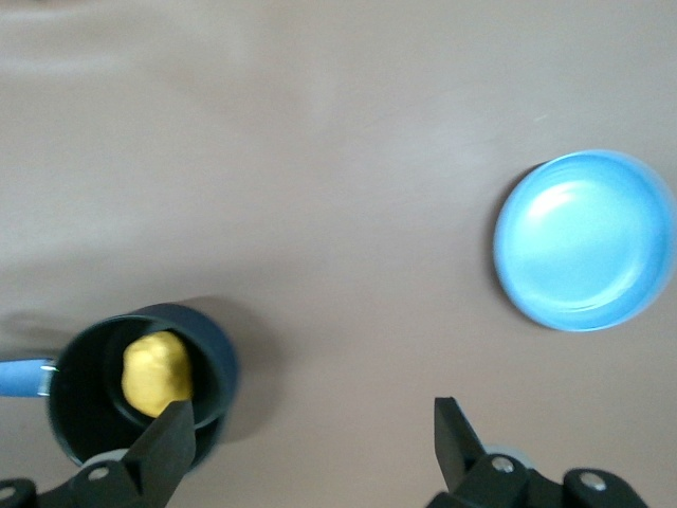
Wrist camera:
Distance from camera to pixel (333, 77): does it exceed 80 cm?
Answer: no
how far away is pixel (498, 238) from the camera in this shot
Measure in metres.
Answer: 0.443 m
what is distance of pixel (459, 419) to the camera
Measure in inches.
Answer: 5.0 in
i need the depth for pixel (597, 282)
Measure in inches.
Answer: 18.2 in
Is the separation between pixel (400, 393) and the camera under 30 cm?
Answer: no
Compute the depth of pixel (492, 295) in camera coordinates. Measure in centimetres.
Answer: 46.9 cm
